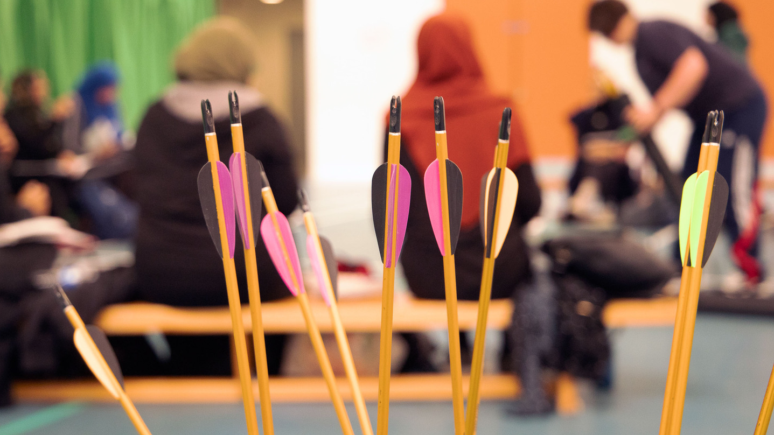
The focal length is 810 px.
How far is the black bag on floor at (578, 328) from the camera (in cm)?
210.2
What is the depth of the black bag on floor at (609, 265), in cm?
221.5
